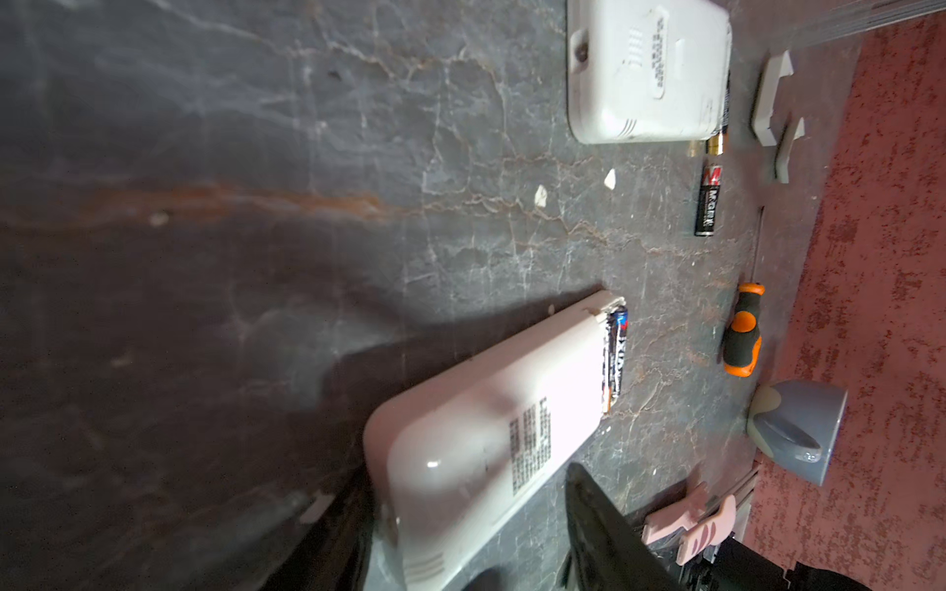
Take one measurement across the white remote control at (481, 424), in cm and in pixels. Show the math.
True size ≈ 12.0 cm
Opposite edges: (383, 526), (610, 292)
Apparent size = √((610 - 383)² + (526 - 292)²) = 326 px
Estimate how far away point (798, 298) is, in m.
0.57
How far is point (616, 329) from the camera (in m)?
0.14
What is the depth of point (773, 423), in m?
0.41
